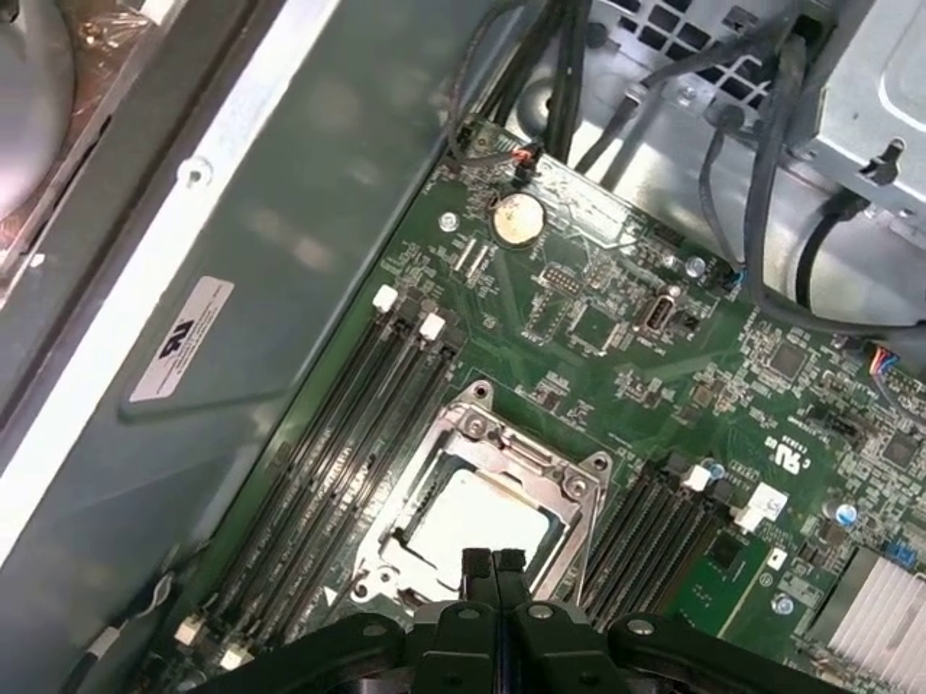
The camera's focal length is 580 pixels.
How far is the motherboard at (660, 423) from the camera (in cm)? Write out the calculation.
Real span ≈ 25.4 cm
Edge pixels: (283, 423), (912, 424)
Apparent span = √((912 - 283)² + (424 - 423)²) = 629 px
Depth = focal length × real span / apparent span = 580 × 25.4 / 629 = 23.4 cm
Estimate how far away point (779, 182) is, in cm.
24.4
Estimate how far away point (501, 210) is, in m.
0.226
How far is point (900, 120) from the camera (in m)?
0.149
